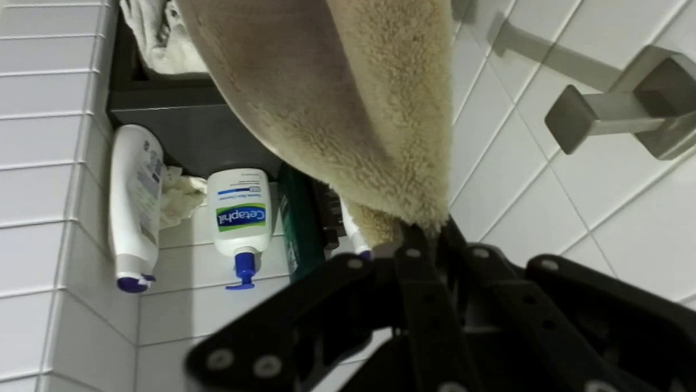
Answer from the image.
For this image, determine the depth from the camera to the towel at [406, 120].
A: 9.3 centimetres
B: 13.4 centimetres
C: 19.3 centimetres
B: 13.4 centimetres
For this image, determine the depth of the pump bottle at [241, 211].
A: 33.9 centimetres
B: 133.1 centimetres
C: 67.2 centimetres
C: 67.2 centimetres
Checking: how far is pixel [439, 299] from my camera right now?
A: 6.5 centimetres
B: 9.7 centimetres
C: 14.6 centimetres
B: 9.7 centimetres
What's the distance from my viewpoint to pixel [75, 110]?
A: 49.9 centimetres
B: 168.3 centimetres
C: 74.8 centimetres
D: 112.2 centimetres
A: 49.9 centimetres
